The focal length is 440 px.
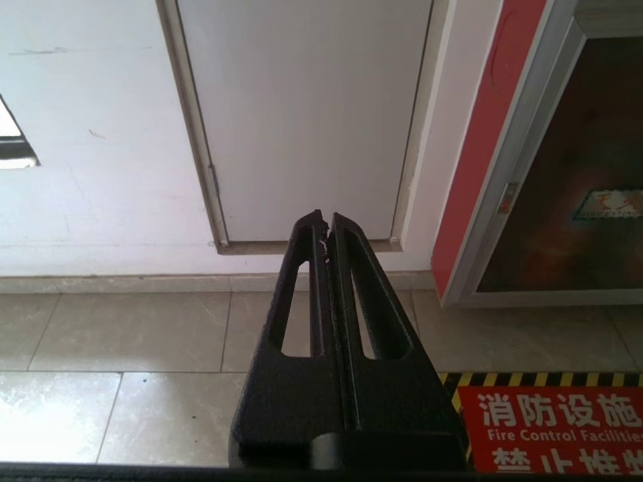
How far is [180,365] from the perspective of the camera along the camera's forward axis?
126.3 cm

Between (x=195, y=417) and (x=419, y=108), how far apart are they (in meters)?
0.986

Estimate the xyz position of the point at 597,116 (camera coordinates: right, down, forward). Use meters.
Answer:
(0.490, -0.222, 0.814)

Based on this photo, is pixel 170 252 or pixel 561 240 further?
pixel 170 252

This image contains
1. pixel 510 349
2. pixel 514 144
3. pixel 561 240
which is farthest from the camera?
pixel 510 349

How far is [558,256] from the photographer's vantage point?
1101 mm

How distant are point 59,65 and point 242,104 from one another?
0.389m

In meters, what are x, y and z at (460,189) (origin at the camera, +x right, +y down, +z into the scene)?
(0.332, -0.127, 1.080)

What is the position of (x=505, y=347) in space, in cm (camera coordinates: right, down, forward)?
(53.3, 31.1, 130.9)

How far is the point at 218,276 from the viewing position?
1.394 meters

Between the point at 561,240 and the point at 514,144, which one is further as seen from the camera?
the point at 561,240

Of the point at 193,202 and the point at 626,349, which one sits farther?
the point at 626,349

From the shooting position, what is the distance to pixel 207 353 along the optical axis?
4.234 ft

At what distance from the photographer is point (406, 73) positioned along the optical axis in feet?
3.154

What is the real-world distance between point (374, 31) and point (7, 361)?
1395 millimetres

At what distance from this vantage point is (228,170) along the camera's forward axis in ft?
3.698

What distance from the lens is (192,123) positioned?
1.015 m

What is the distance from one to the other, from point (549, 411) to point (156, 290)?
1.215 meters

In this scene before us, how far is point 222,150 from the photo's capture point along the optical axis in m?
1.083

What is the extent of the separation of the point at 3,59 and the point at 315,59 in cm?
65.5

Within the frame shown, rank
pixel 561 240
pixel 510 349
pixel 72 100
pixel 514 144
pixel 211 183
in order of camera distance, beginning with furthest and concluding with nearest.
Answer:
pixel 510 349, pixel 211 183, pixel 561 240, pixel 72 100, pixel 514 144

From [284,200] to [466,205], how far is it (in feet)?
1.556

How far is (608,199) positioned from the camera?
3.183ft
